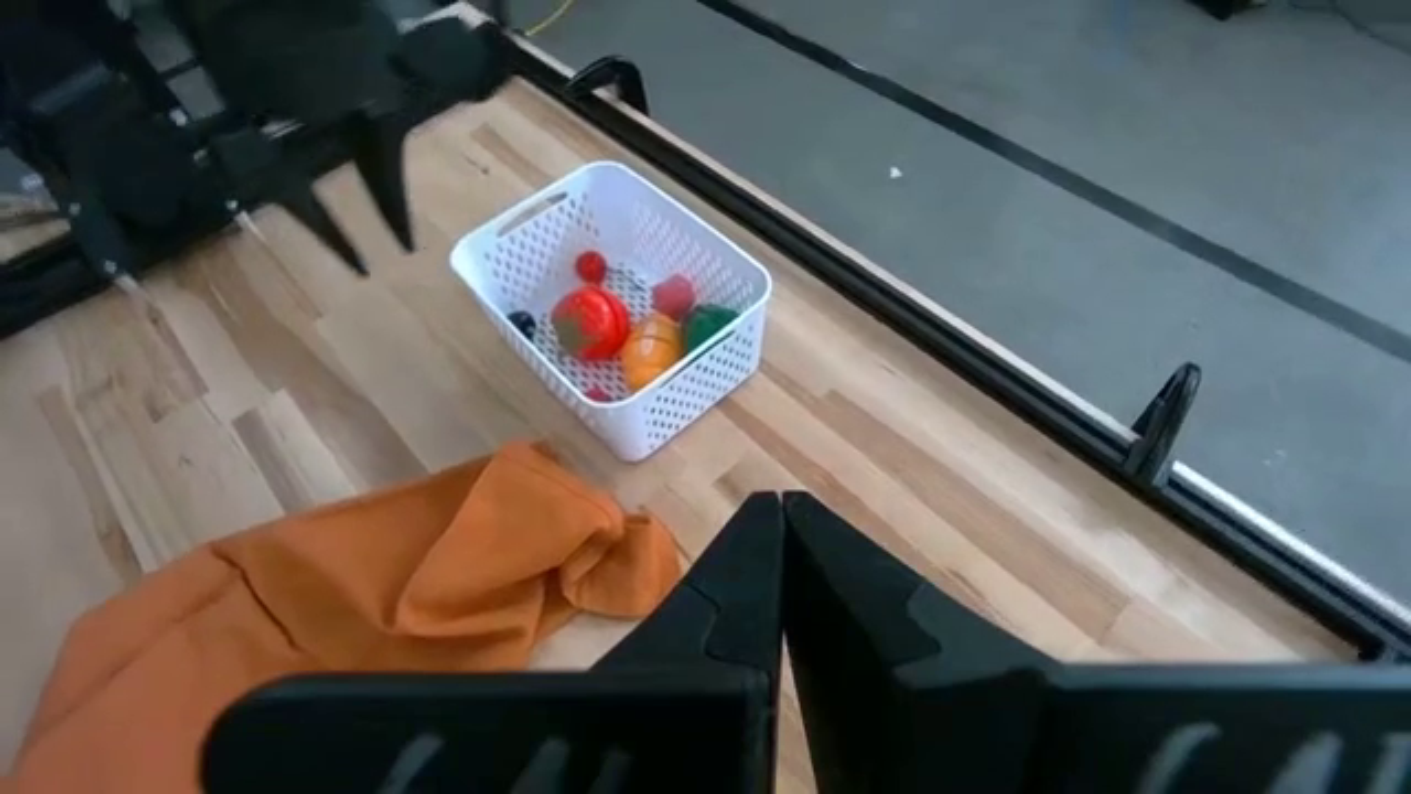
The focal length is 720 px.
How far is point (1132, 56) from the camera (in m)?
2.190
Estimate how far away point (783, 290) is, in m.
0.569
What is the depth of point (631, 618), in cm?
42.9
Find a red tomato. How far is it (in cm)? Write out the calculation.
Position in the image: (589, 318)
Edges: (564, 297), (617, 350)
Apparent span = √((617 − 564)² + (350 − 297)²) = 75 px
Actual span ≈ 5.2 cm
Distance = focal length × actual span ÷ apparent span = 720 × 5.2 ÷ 75 = 49.9 cm
